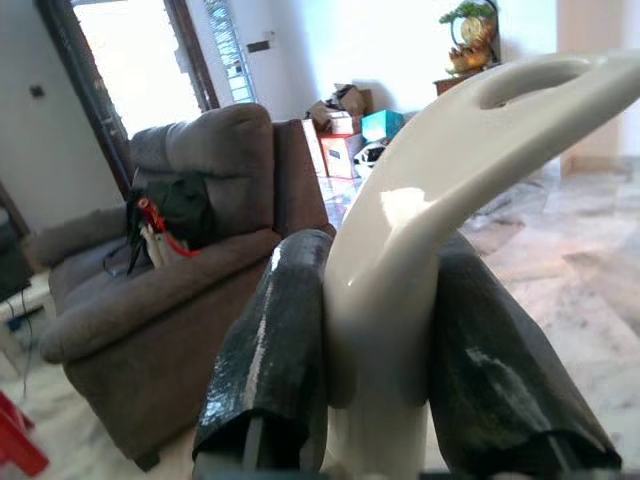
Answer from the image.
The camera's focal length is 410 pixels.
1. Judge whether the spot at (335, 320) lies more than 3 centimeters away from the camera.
yes
